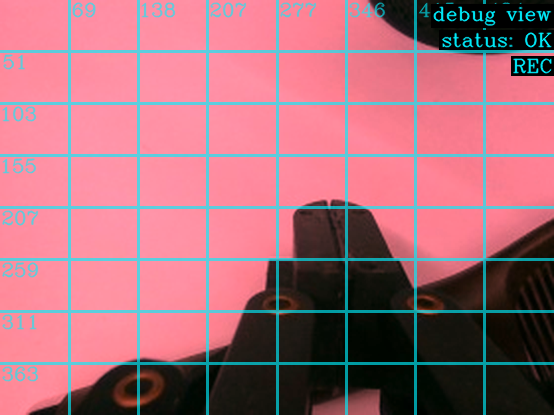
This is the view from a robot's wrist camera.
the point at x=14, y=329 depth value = 0.125 m.
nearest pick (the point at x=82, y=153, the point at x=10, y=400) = The point at x=10, y=400.
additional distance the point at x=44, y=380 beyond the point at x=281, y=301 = 0.047 m.
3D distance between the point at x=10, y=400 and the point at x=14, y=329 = 0.019 m.
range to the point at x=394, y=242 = 0.121 m.
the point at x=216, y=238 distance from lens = 0.129 m.
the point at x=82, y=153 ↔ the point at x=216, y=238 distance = 0.060 m.
